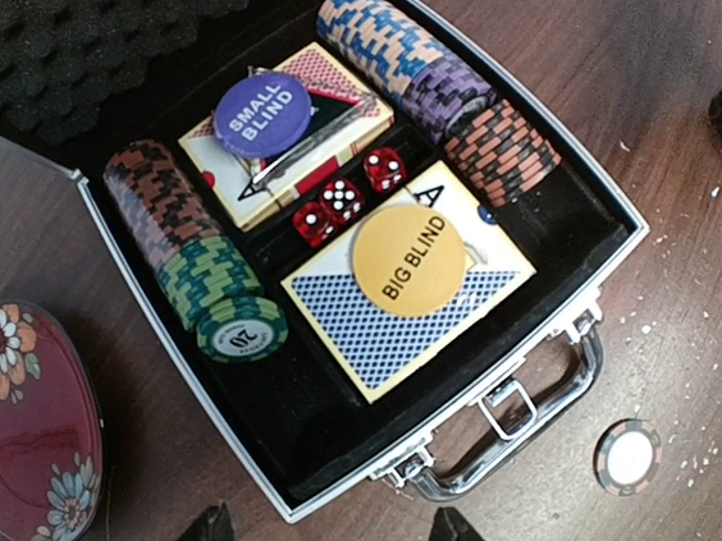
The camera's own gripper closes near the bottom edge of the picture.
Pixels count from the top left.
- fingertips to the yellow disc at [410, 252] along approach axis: 10 cm
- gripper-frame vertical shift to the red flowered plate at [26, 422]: 7 cm down
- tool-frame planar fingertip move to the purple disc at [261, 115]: 3 cm left; 9 cm up
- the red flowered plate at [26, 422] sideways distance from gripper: 19 cm left
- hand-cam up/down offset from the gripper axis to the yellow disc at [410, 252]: 4 cm up
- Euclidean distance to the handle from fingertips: 10 cm
